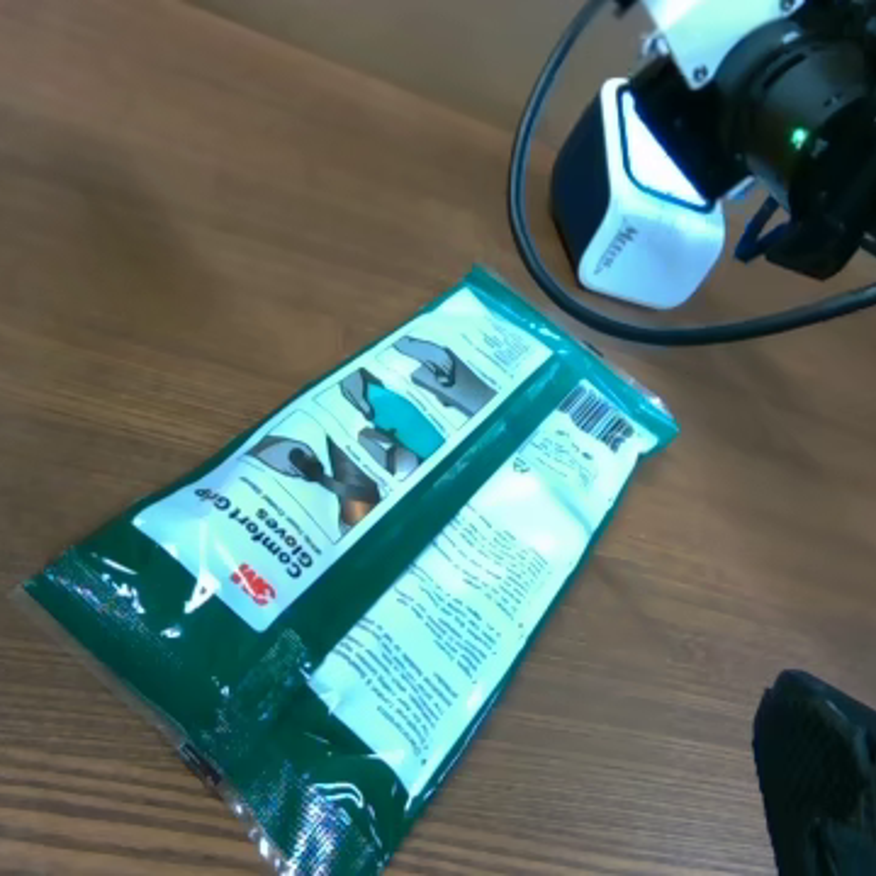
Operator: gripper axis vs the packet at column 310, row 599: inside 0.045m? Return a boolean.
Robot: False
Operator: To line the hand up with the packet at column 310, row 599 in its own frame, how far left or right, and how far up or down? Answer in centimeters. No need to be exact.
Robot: 2 to the left / 9 down
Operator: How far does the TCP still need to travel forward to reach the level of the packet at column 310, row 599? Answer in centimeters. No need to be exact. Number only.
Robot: 15
